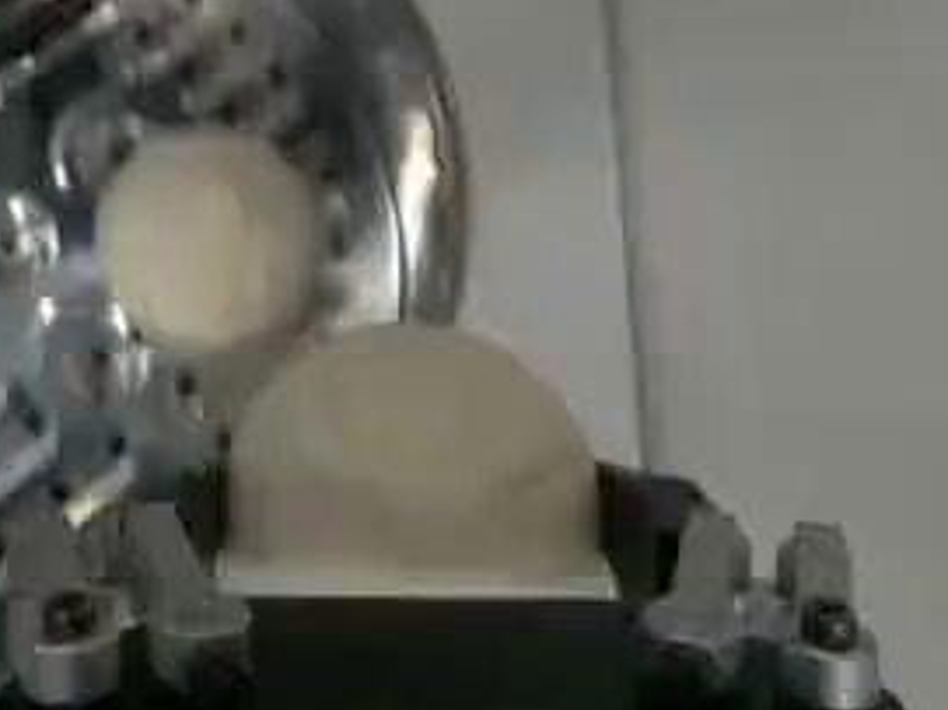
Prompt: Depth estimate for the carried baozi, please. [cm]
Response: 19.5

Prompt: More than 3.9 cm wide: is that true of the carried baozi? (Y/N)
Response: Y

